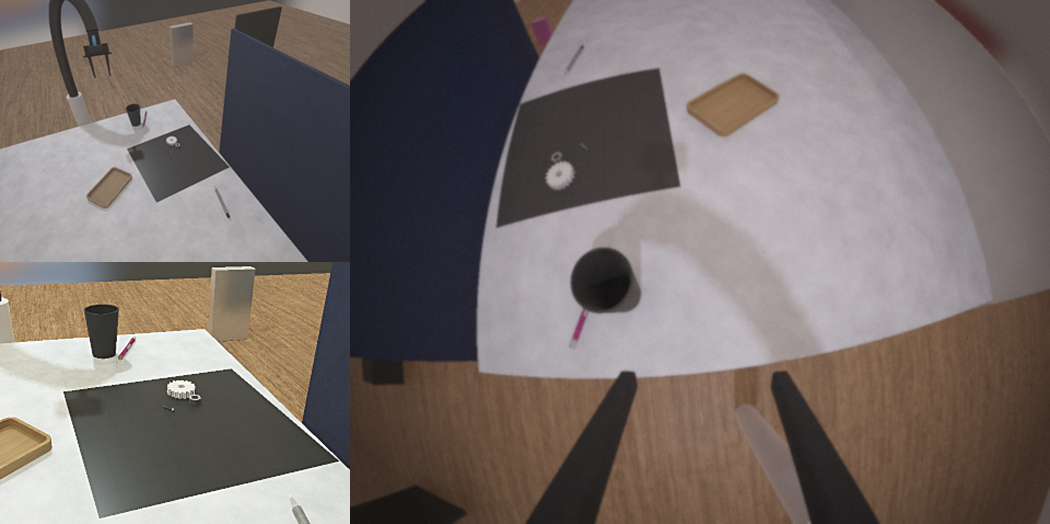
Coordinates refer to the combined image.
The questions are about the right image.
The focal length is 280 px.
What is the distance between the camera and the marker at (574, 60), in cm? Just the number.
52.9

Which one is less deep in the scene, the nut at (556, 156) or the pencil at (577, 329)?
pencil

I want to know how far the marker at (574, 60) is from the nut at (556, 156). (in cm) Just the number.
32.7

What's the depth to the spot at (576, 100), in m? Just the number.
0.495

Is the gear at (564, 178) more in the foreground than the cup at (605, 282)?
no

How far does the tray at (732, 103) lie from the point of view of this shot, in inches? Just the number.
19.2

